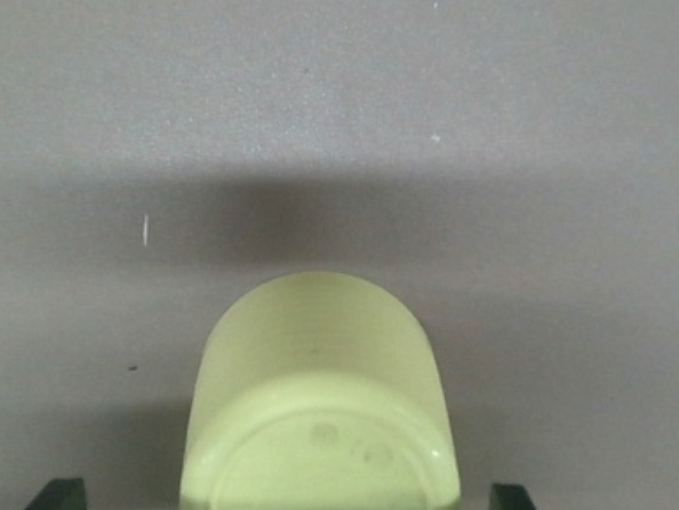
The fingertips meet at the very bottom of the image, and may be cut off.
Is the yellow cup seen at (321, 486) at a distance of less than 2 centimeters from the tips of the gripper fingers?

No.

